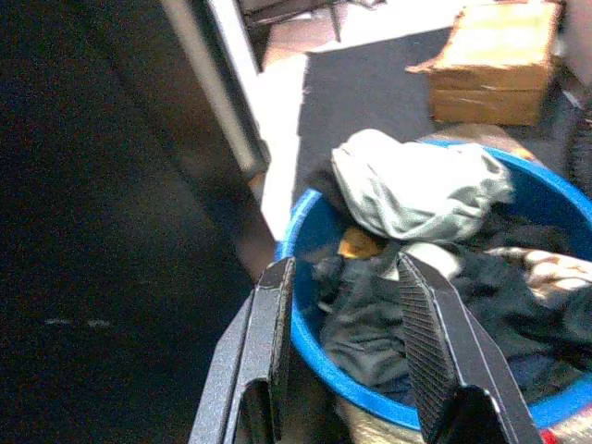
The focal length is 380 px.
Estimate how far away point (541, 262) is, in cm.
30.4
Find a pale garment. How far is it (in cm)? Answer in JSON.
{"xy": [412, 185], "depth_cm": 37.9}
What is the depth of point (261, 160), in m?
1.17
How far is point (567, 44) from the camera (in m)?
1.07
